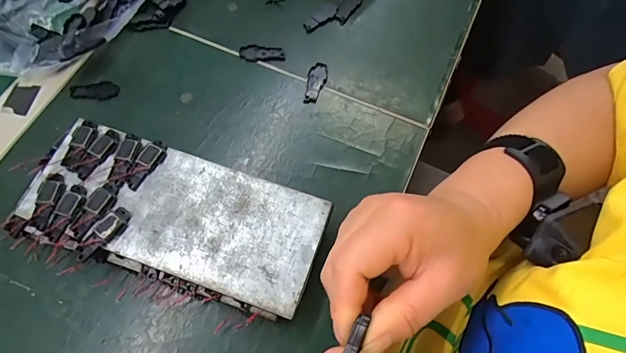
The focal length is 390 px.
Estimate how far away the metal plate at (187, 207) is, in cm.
26.1
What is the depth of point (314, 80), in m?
0.332
